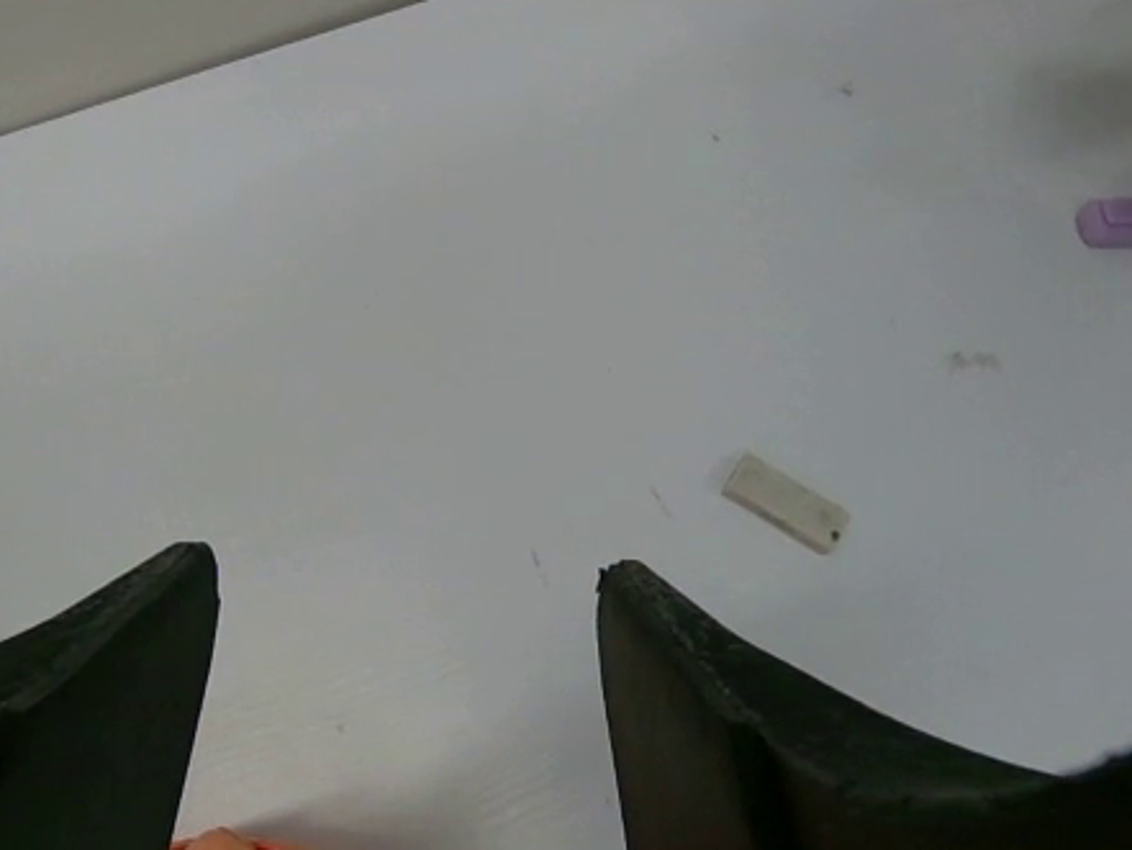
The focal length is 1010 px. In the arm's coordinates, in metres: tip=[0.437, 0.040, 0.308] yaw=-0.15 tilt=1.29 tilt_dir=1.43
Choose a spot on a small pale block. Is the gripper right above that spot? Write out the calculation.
Small pale block: at (758, 486)
Spot straight below the gripper: (433, 783)
Offset right in the picture ≈ 0.145 m
Offset up in the picture ≈ 0.129 m
Picture right, in the arm's axes = (cos(yaw), sin(yaw)) = (cos(-0.15), sin(-0.15)) = (0.989, -0.149)
Picture up, in the arm's axes = (-sin(yaw), cos(yaw)) = (0.149, 0.989)
Move = offset right × picture right + offset up × picture up = 0.145 × (0.989, -0.149) + 0.129 × (0.149, 0.989) = (0.163, 0.106) m
Goal = tip + move = (0.437, 0.040) + (0.163, 0.106) = (0.600, 0.146) m
Distance to move = √(0.163² + 0.106²) = 0.194 m
Lined up (within 0.02 m)? 0.194 ≥ 0.02, so no
